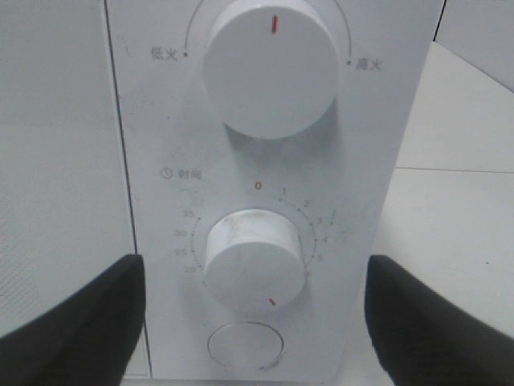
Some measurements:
> If a photographer sorted just the power knob and the round button at (245, 346) into near and far layers, would the power knob go in the background or the foreground?
The foreground.
> With two side-by-side cameras at this spot, which would have the smaller pixel offset between views: the power knob or the round button at (245, 346)?
The round button.
